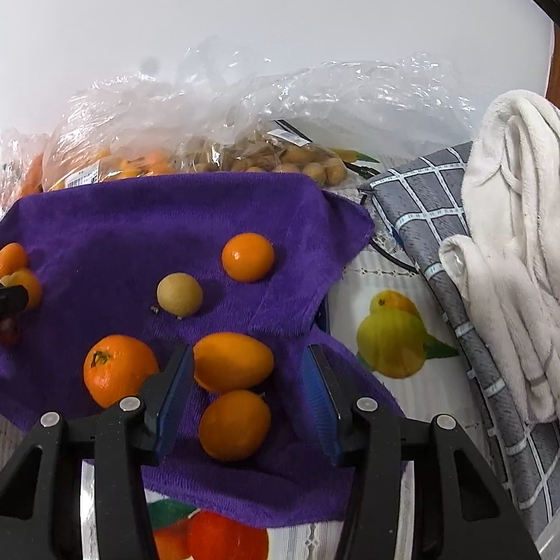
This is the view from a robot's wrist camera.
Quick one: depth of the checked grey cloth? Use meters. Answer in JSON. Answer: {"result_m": 0.177}
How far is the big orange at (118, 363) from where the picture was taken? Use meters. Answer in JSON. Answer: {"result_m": 0.119}
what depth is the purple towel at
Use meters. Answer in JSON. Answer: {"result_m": 0.216}
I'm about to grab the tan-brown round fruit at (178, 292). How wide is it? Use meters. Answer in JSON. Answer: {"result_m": 0.028}
